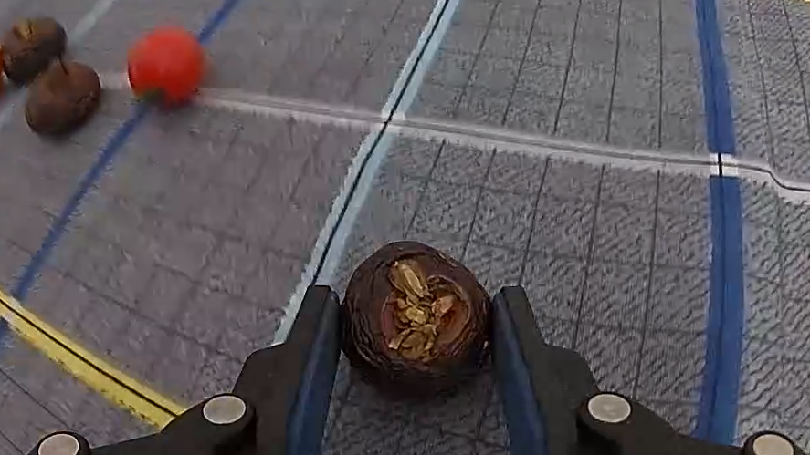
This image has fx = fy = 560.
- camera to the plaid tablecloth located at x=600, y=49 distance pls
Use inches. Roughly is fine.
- Maybe 7 inches.
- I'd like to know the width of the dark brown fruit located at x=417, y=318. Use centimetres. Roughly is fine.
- My estimate is 3 centimetres.
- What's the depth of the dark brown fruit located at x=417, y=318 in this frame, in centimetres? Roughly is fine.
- I'd say 10 centimetres.
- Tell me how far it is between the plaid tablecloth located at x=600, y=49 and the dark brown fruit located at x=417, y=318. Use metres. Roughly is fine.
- About 0.13 metres apart.
